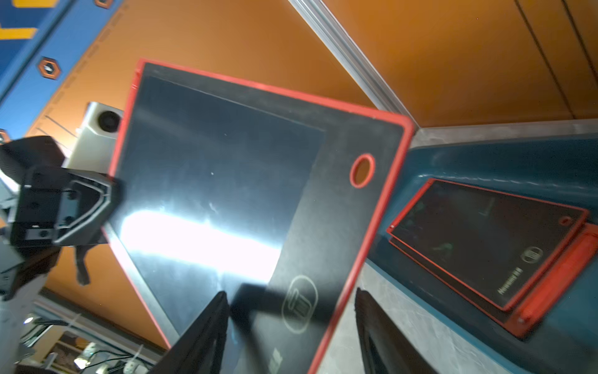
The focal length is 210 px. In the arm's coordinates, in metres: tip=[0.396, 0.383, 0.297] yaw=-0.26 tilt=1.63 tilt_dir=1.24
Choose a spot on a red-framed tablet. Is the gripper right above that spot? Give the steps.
Red-framed tablet: at (493, 237)
Spot straight below the gripper: (293, 302)
Offset right in the image ≈ 0.128 m
Offset up in the image ≈ 0.182 m
Image right, in the arm's axes = (cos(yaw), sin(yaw)) = (cos(-0.26), sin(-0.26)) = (0.966, -0.257)
Image up, in the arm's axes = (-sin(yaw), cos(yaw)) = (0.257, 0.966)
Move = offset right × image right + offset up × image up = 0.128 × (0.966, -0.257) + 0.182 × (0.257, 0.966) = (0.170, 0.143) m
Goal = tip + move = (0.396, 0.383) + (0.170, 0.143) = (0.566, 0.526) m
Distance to move = √(0.170² + 0.143²) = 0.222 m
Lined up (within 0.02 m)? 0.222 ≥ 0.02, so no
